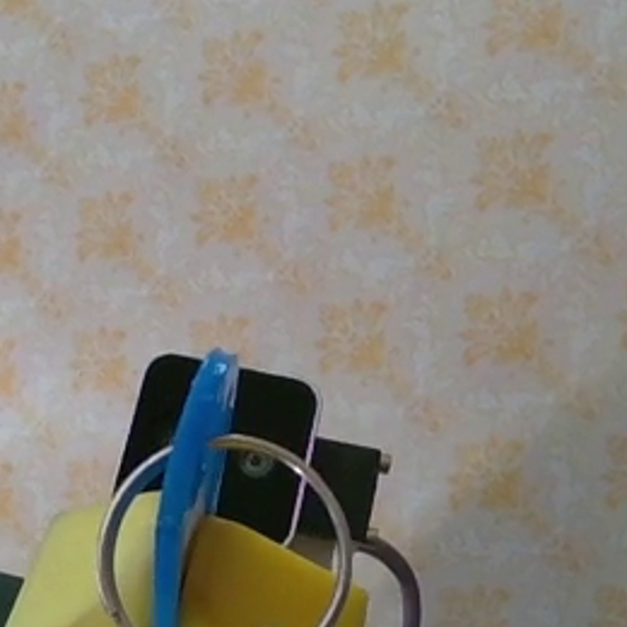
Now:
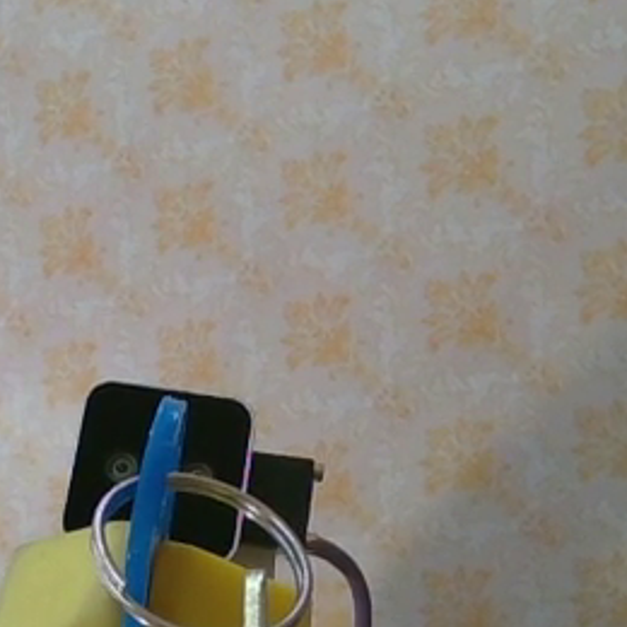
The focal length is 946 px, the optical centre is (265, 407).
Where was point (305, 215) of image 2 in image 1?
[348, 219]
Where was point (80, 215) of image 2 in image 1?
[120, 201]
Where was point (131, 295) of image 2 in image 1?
[165, 285]
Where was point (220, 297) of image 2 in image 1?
[256, 295]
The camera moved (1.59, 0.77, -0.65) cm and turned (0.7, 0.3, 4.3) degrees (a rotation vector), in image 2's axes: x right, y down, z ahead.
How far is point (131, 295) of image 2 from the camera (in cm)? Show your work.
Match in image 1: (165, 285)
Lens distortion: small
With the camera's turn undone = (165, 285) rotated by (-0.7, -0.3, -4.3) degrees = (152, 305)
Shift in x = 152 - 131 = 21 px
Pixels from centre = 152 - 265 = -113 px
Depth = (focal length * move right - pixels from centre * move ahead) / shift = (946 * 1.59 - (-113) * (-0.65)) / 21 = (1504.14 - 73.45) / 21 = 1430.69 / 21 = 68.1 cm
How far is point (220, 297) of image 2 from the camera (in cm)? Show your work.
Match in image 1: (256, 295)
Lens distortion: small
With the camera's turn undone = (256, 295) rotated by (-0.7, -0.3, -4.3) degrees = (243, 308)
Shift in x = 243 - 220 = 23 px
Pixels from centre = 243 - 265 = -22 px
Depth = (focal length * move right - pixels from centre * move ahead) / shift = (946 * 1.59 - (-22) * (-0.65)) / 23 = (1504.14 - 14.3) / 23 = 1489.84 / 23 = 64.8 cm
